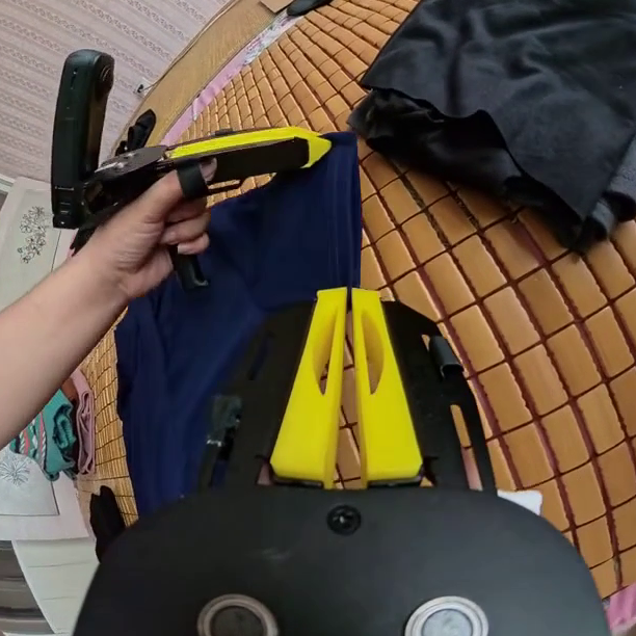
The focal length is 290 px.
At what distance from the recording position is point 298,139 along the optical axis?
0.602 feet

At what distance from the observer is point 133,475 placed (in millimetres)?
410

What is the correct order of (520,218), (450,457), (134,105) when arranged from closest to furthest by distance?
(450,457) < (520,218) < (134,105)

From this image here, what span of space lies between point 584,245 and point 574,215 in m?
0.025

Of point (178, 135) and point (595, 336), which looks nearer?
point (595, 336)

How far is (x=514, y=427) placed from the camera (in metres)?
0.139

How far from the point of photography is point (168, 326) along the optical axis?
377 millimetres

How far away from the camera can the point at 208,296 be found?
32.0cm

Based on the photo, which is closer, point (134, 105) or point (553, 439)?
point (553, 439)

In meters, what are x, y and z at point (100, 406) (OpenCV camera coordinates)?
(-0.520, 0.219, 0.572)

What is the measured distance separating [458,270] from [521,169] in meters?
0.074

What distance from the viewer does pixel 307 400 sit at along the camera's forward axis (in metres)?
0.075

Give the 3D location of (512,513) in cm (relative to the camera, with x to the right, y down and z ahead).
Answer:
(3.7, 4.0, 4.2)

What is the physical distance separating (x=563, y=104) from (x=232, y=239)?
306 mm

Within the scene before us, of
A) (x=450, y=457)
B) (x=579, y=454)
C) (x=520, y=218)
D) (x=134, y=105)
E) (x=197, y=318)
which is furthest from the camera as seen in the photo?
(x=134, y=105)

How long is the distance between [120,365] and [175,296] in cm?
21.0

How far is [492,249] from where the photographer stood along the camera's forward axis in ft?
0.519

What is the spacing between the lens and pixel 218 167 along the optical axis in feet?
0.580

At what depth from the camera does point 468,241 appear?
168 millimetres

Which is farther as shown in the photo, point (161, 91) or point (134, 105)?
point (134, 105)

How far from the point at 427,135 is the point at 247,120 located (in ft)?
1.038

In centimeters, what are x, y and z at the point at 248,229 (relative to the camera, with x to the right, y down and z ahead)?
(-7.0, -8.7, 27.5)
